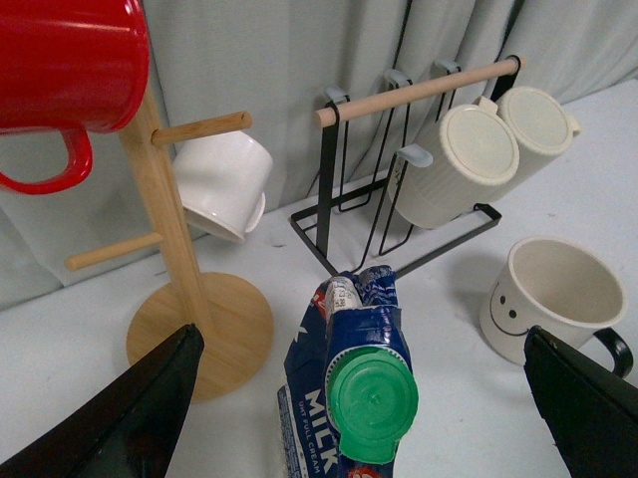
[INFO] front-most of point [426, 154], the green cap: The green cap
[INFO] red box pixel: Not found
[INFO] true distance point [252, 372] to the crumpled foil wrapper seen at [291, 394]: No crumpled foil wrapper in this image
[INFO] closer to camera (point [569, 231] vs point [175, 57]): Point [175, 57]
